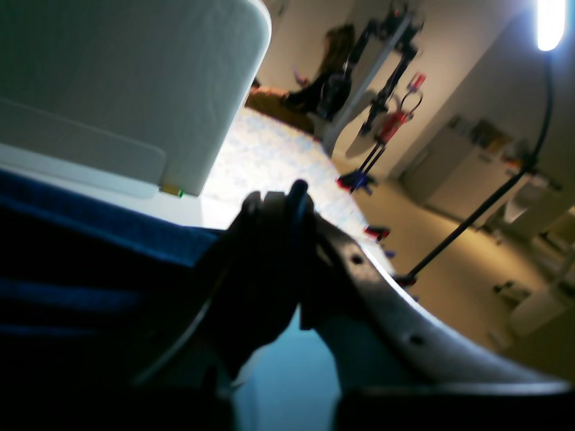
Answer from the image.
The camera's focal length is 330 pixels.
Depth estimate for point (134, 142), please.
27.2 inches
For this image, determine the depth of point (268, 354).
22.8 inches
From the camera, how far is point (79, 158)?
26.8 inches
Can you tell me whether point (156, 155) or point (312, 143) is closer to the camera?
point (156, 155)
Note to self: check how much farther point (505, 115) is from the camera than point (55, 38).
122.1 inches
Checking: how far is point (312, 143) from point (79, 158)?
41.2 inches
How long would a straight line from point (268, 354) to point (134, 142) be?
19.9 inches
